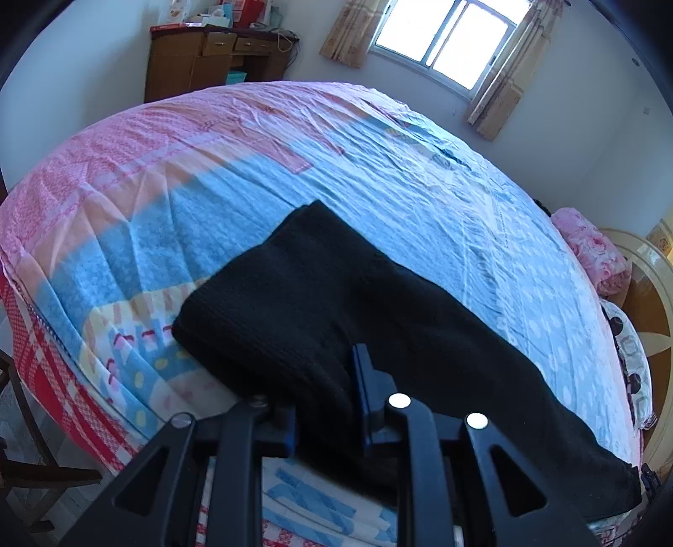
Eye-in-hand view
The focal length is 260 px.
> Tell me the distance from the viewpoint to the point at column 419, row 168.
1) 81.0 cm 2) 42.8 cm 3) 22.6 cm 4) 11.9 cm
2
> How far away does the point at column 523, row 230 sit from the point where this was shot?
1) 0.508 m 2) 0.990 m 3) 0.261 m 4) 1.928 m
1
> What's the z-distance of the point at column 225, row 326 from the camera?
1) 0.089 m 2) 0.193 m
1
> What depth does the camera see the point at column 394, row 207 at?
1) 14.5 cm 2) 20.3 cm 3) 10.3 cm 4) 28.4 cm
4
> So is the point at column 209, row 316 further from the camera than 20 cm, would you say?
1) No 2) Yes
1
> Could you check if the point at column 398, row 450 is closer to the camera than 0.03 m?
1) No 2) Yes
1
